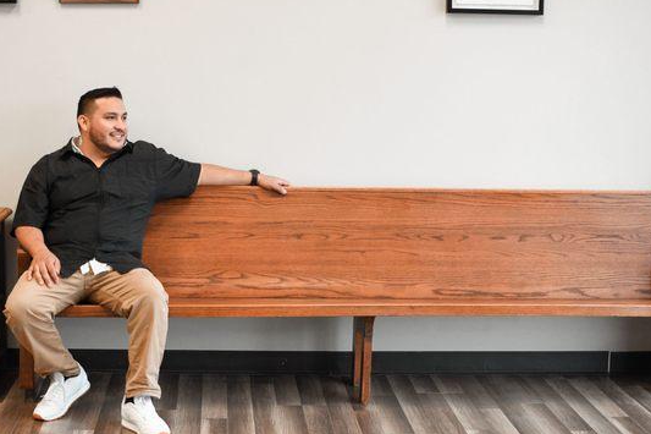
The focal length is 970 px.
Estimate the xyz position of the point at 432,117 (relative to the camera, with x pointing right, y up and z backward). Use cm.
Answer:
(43, 40, -391)

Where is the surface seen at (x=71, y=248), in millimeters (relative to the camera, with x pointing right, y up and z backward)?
(-915, -114, -3487)

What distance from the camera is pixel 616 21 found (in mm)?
3912

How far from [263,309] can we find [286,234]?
357 mm

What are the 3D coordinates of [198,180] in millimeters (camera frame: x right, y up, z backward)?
(-479, 138, -3649)

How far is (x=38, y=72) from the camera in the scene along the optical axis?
3777 millimetres

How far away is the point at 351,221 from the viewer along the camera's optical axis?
3.76 meters

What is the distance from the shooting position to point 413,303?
359cm

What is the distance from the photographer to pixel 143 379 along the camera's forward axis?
131 inches

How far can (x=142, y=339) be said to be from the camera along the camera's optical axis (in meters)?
3.37

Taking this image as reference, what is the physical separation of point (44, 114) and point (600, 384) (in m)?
2.49

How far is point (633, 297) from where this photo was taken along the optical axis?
3.86 metres

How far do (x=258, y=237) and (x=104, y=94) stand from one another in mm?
787

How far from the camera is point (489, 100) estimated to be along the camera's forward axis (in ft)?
12.8

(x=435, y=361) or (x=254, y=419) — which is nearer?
(x=254, y=419)

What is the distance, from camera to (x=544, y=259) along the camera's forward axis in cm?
382

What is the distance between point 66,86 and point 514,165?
71.7 inches

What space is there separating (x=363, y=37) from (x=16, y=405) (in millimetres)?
1919

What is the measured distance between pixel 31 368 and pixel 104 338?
0.46 meters
